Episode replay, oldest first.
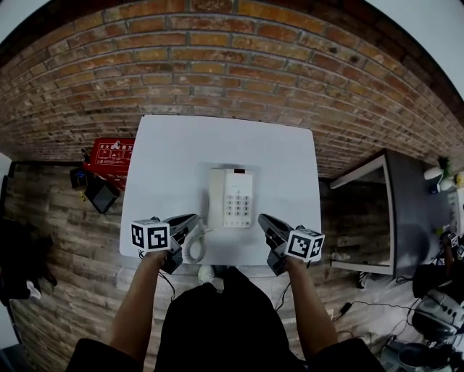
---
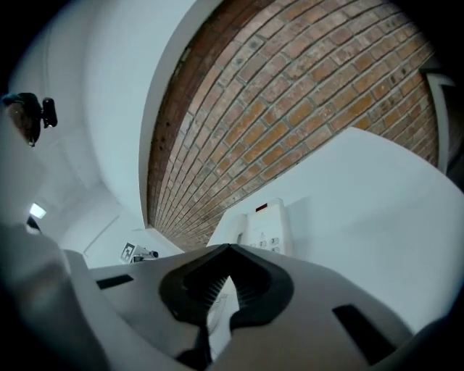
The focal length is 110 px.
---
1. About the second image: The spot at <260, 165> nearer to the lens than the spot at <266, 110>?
No.
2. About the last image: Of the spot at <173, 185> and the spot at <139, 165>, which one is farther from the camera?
spot at <173, 185>
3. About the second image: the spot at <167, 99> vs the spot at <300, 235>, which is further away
spot at <167, 99>
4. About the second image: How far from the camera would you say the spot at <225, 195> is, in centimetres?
65.8
